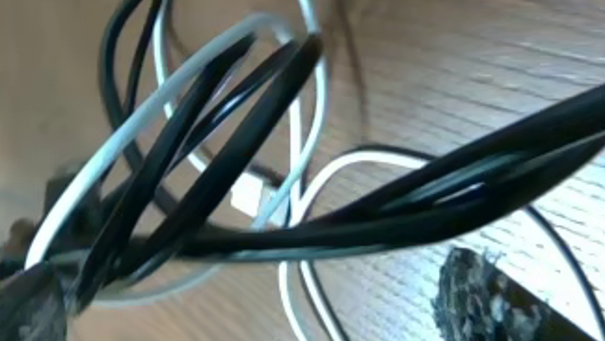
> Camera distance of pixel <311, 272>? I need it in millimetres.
Close to 219 millimetres.
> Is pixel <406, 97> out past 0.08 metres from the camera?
yes
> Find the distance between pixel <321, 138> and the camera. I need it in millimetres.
The depth is 202 millimetres.
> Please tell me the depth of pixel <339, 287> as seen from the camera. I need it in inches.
Pixel <339, 287> sits about 8.4 inches away.
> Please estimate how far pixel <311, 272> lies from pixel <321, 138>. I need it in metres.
Roughly 0.049 metres.
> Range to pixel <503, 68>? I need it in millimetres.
155 millimetres from the camera.
